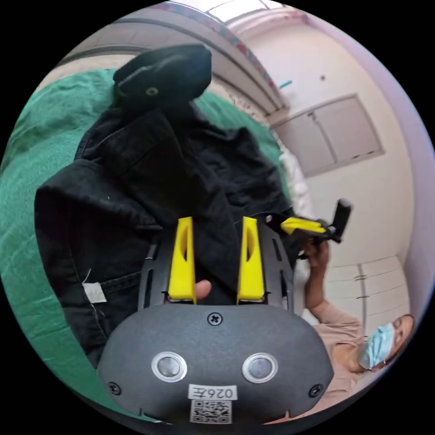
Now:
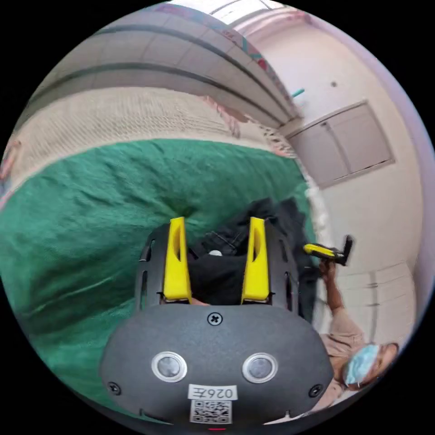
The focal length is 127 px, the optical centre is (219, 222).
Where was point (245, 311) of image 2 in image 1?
on the gripper
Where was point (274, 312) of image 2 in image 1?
on the gripper
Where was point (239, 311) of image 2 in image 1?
on the gripper
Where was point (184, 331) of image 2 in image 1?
on the gripper
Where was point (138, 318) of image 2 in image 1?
on the gripper
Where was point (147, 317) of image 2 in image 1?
on the gripper
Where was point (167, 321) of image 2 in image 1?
on the gripper
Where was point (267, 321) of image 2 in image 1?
on the gripper
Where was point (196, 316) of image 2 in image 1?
on the gripper
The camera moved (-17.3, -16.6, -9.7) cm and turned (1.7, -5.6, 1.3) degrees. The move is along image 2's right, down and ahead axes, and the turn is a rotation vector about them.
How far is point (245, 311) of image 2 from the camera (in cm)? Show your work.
In image 1: it moves with the camera, so can't triangulate
Depth by eye ≈ 4.8 cm
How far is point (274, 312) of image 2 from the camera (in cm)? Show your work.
In image 1: it moves with the camera, so can't triangulate
Depth by eye ≈ 4.7 cm
